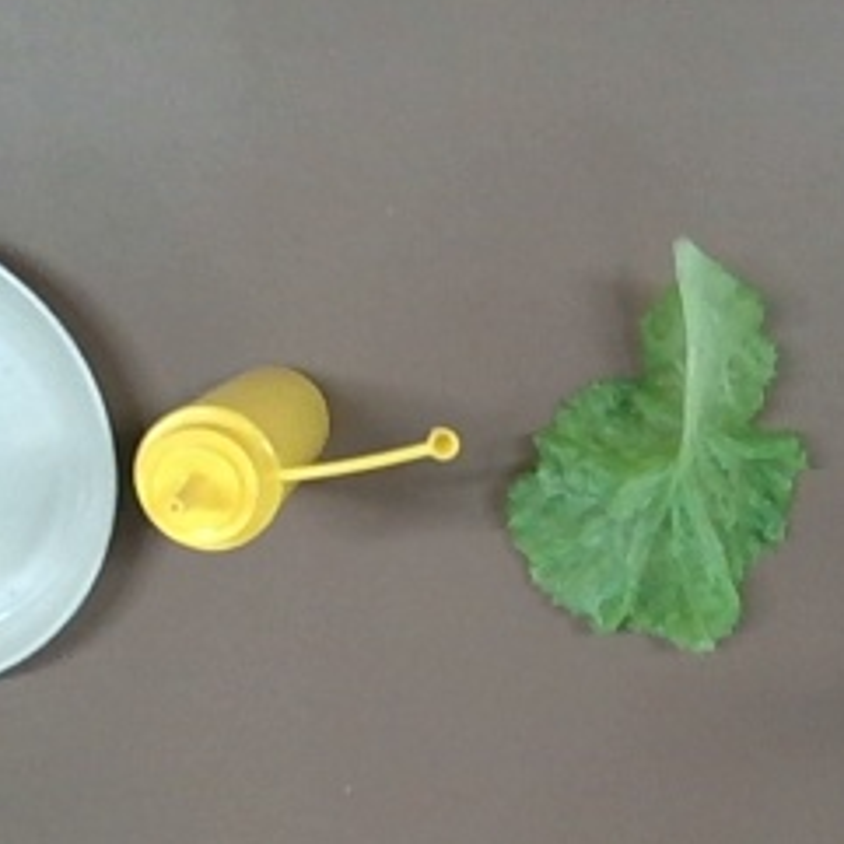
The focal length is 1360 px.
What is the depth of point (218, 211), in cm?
55.0
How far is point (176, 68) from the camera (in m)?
0.54
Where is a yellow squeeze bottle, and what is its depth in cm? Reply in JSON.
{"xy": [229, 457], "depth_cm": 42.4}
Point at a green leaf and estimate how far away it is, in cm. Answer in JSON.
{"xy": [649, 502], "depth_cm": 56.5}
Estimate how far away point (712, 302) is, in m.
0.52
